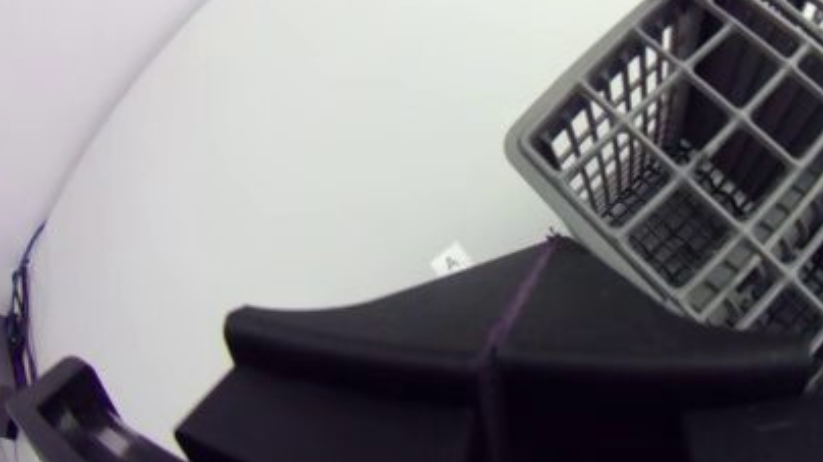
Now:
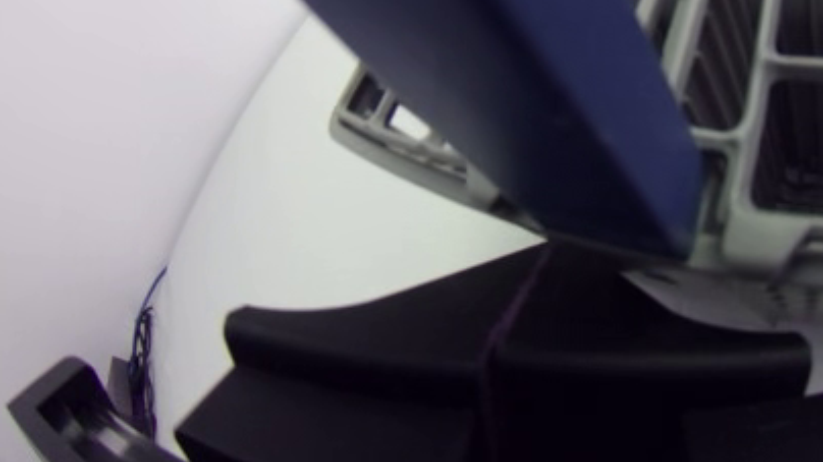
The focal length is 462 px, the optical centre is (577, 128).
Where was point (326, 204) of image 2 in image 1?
hidden
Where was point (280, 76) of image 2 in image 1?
[190, 50]
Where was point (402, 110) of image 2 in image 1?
[361, 257]
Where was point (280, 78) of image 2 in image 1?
[190, 54]
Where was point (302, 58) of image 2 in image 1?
[220, 42]
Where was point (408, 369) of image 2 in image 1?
on the gripper
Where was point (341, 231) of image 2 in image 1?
hidden
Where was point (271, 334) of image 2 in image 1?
on the gripper
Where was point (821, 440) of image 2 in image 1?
on the gripper
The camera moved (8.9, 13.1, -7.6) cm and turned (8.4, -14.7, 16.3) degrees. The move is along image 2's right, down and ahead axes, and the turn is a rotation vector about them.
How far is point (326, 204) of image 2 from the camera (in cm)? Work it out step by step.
Match in image 1: hidden, so can't triangulate
Estimated depth ~ 29.1 cm
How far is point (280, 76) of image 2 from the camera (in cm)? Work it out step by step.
Match in image 1: (190, 50)
Lens distortion: too large to triangulate
Estimated depth ~ 46.3 cm
